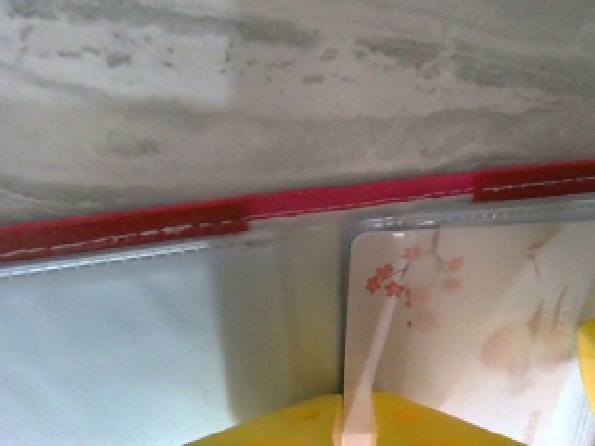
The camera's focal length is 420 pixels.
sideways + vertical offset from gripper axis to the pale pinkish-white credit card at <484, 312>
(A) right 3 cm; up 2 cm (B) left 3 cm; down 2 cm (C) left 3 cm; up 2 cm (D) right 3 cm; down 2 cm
(A)
